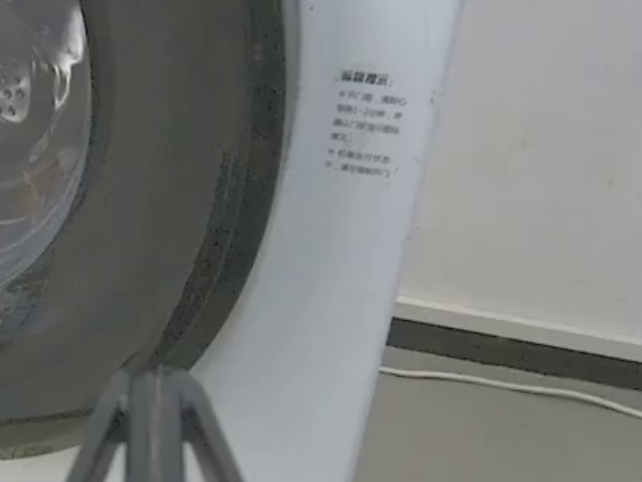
Seen from the camera, which is farther off, the door at (204, 120) or the spot at (591, 209)?
Options: the door at (204, 120) | the spot at (591, 209)
the spot at (591, 209)
What's the distance between the spot at (151, 253) and the door at (204, 120)?
Options: 34 millimeters | 16 millimeters | 71 millimeters
71 millimeters
What's the distance to the spot at (62, 258) from the camera position?
Options: 248 millimeters | 390 millimeters | 158 millimeters | 100 millimeters
390 millimeters
